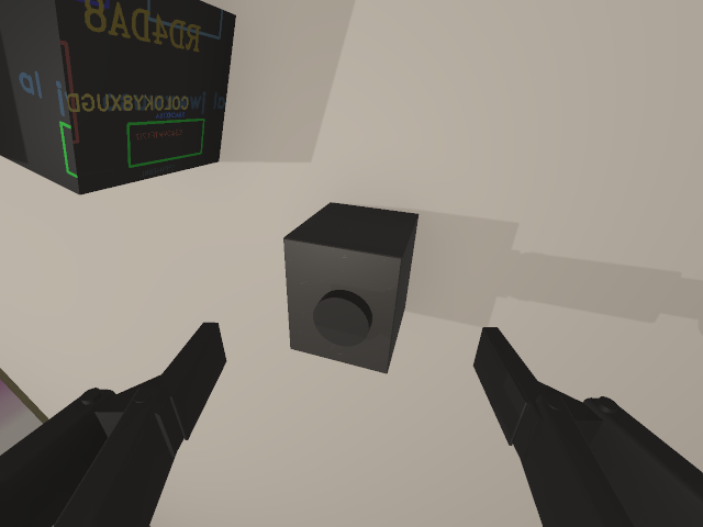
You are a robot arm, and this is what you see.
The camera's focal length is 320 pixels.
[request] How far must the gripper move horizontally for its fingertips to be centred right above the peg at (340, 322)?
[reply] 0.5in
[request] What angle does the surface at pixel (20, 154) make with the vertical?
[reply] 90°
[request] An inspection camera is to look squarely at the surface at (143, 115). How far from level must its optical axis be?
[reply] 0°
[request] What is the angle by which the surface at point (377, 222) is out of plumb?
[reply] 0°
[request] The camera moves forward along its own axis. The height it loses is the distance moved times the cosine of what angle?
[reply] 31°
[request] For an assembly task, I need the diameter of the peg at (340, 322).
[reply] 1.1in
